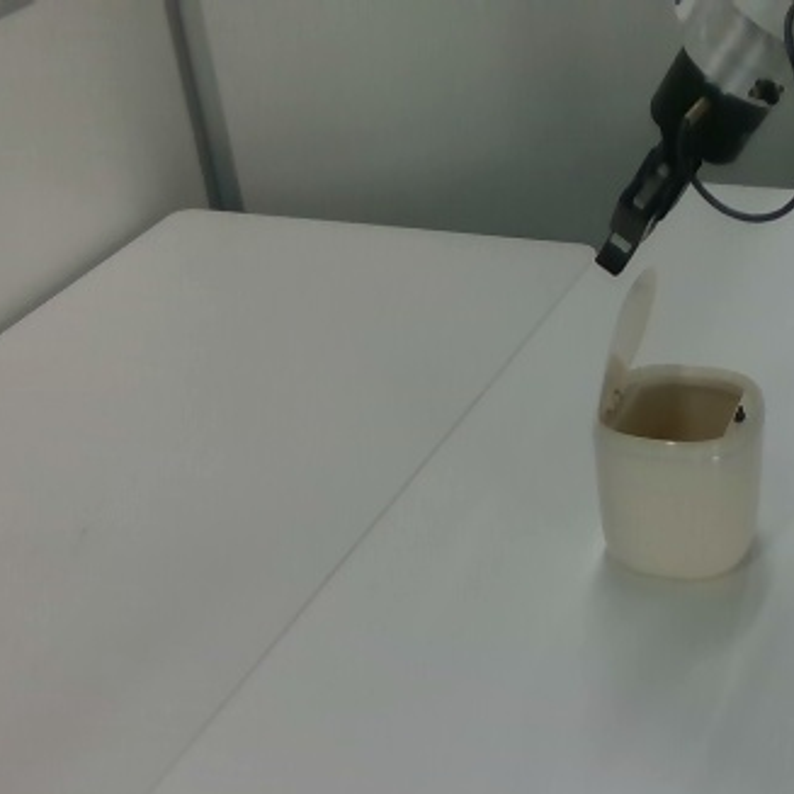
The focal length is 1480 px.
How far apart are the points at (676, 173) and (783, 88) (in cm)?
9.3
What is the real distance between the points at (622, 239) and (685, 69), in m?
0.146
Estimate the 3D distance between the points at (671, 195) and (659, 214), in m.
0.019
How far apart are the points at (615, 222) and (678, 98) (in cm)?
10.5
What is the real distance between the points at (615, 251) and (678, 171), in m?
0.098
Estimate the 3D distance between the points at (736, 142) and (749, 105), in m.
0.025
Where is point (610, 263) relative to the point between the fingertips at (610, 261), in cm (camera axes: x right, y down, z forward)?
0.0, 0.5, -1.4
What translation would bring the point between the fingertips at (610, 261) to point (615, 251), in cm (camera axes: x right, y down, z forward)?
0.3, -0.2, -2.3
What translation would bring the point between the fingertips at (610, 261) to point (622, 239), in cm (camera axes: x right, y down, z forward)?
0.8, -1.1, -2.6
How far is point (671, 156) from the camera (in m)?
1.031
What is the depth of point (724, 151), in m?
1.029
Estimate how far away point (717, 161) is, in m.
1.034
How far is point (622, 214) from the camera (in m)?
1.059
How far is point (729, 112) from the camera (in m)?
1.002
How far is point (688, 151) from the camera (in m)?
1.026
